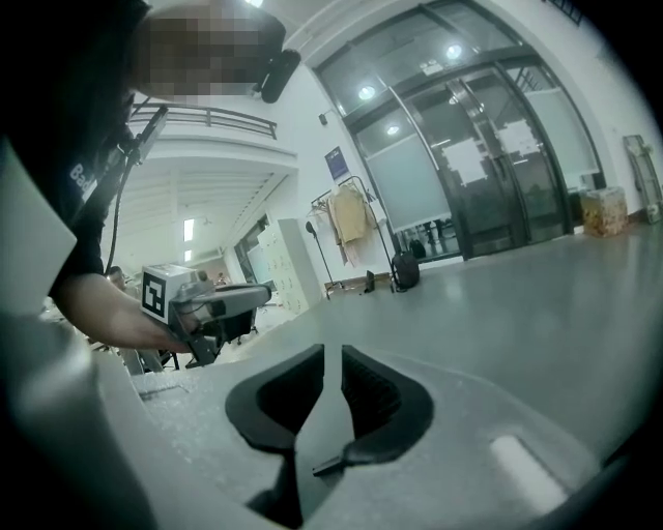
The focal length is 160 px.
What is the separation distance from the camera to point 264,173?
106.65 inches

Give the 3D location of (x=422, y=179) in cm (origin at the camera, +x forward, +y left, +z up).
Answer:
(180.9, -121.3, 120.4)

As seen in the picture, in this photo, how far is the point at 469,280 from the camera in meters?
1.26

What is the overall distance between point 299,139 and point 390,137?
1.56 m

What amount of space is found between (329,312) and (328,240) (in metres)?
1.21

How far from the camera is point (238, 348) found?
208.6 centimetres

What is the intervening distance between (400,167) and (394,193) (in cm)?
38.9

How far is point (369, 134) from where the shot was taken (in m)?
1.99

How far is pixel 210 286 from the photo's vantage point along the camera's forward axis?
22.2 cm

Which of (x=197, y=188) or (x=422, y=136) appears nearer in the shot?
(x=422, y=136)

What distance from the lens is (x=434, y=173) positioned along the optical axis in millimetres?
1682

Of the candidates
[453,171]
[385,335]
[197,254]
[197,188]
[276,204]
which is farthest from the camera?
[197,254]

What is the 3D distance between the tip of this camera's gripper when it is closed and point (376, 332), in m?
1.18

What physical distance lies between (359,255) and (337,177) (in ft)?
4.06

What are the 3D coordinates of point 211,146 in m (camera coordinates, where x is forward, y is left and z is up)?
(1.400, 1.553, 1.553)

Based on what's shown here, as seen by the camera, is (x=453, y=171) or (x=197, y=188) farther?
(x=197, y=188)

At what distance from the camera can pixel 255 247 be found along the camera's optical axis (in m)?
4.70

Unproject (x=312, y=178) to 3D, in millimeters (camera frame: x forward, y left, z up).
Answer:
(2446, 357, 1518)

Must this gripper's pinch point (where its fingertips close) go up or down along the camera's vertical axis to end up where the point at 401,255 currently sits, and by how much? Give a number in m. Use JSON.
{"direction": "up", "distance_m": 0.196}

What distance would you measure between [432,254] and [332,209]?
156.4cm

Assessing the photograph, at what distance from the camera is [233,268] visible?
17.530 ft

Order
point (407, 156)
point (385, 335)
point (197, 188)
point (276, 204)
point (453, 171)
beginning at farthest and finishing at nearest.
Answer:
1. point (276, 204)
2. point (197, 188)
3. point (407, 156)
4. point (453, 171)
5. point (385, 335)

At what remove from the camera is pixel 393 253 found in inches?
86.97

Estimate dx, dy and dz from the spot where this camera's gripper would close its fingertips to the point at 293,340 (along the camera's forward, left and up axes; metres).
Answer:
(1.426, 0.408, -0.709)

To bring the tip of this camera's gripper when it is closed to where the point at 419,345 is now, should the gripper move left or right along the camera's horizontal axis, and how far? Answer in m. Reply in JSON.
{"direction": "right", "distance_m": 0.525}

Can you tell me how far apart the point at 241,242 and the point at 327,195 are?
439.0 centimetres
